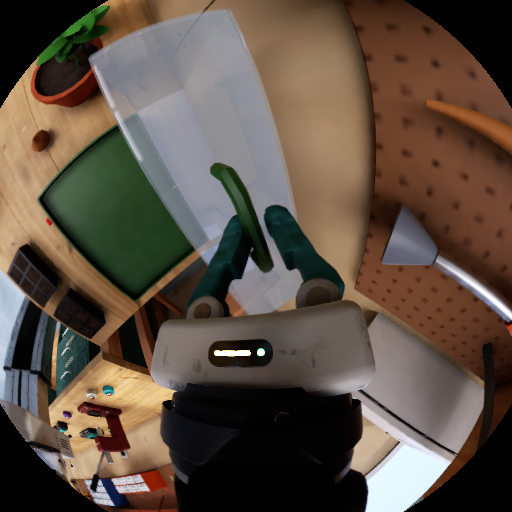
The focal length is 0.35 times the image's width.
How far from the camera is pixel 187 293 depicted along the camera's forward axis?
1393 millimetres

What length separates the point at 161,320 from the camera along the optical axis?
1.19 m

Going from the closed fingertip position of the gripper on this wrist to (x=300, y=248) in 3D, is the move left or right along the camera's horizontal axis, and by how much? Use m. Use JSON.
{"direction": "right", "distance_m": 0.019}

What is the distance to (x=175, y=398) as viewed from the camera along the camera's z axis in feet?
0.12

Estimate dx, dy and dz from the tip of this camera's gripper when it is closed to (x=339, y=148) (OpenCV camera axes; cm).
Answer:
(8.5, -8.9, 2.8)

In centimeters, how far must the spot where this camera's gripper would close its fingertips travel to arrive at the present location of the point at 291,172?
15.5

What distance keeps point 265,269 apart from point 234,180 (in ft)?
0.22

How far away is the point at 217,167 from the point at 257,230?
0.04m

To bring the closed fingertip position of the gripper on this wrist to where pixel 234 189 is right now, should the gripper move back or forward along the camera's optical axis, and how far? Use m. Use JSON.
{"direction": "back", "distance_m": 0.037}

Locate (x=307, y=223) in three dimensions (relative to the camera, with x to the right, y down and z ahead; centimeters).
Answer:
(8.6, -5.4, 28.7)

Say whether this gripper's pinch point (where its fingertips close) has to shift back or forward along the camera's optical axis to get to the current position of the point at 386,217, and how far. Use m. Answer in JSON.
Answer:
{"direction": "forward", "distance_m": 0.019}

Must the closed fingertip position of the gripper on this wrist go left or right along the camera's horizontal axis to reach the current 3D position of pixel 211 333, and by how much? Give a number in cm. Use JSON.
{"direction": "left", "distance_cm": 1.7}

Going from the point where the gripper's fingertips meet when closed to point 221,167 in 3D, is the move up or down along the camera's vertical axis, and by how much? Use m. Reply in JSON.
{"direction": "up", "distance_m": 0.024}

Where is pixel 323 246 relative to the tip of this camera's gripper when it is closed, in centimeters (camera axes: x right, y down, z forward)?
(11.3, 0.7, 17.1)

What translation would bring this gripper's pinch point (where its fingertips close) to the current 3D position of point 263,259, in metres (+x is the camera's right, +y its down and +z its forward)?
(0.002, 0.026, -0.002)

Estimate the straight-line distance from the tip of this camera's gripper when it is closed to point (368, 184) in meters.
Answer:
0.13

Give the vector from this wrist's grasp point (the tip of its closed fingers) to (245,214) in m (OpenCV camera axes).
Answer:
(-0.008, 0.001, -0.028)

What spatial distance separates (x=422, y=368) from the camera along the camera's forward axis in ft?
0.53

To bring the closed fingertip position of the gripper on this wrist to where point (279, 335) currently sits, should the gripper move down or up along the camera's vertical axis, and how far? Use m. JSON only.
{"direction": "down", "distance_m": 0.045}
